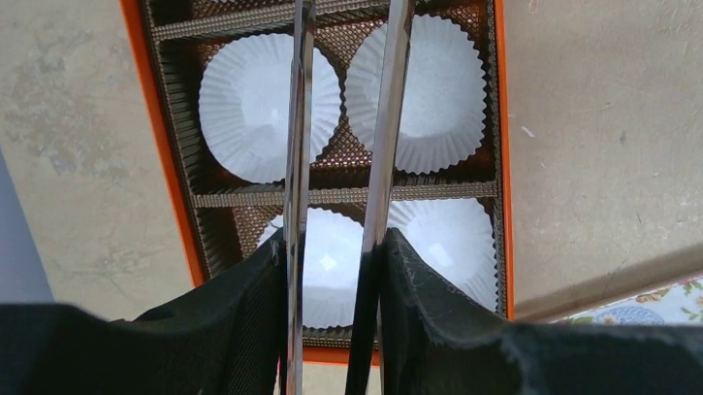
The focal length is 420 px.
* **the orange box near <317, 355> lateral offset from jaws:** 2 cm to the left
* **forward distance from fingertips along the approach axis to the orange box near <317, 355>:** 1 cm
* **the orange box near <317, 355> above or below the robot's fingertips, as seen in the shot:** below
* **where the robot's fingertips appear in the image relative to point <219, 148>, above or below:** below
